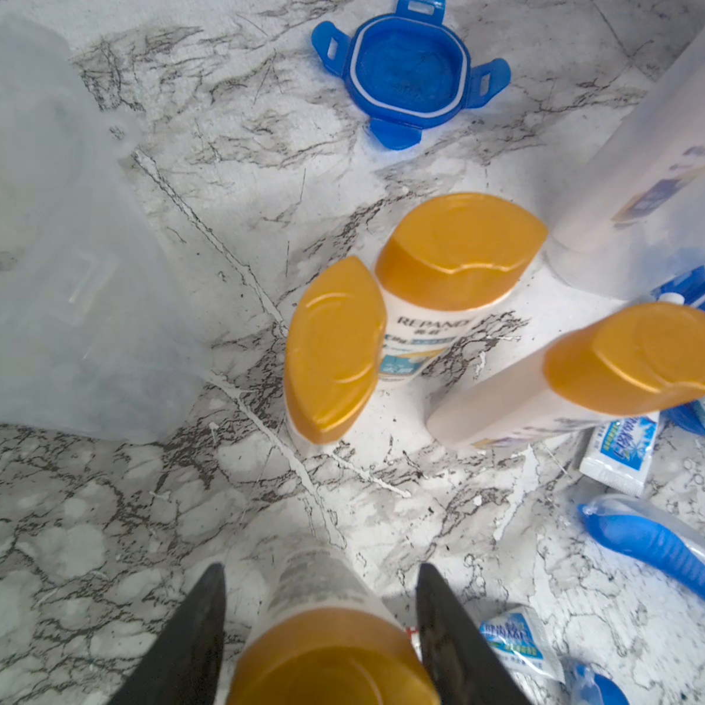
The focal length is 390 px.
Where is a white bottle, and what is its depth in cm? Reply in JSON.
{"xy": [657, 356], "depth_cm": 9.1}
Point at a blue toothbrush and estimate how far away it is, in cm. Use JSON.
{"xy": [629, 527], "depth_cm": 17.8}
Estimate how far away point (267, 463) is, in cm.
18.8
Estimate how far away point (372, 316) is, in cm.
8.9
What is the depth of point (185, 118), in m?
0.234
